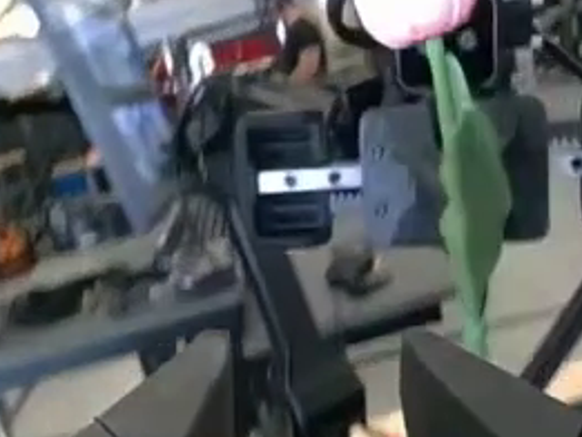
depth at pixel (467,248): 250 millimetres
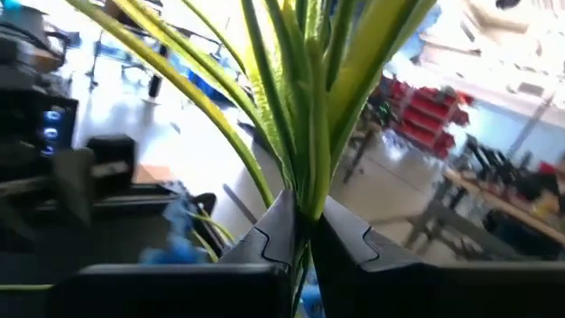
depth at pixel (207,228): 566 millimetres
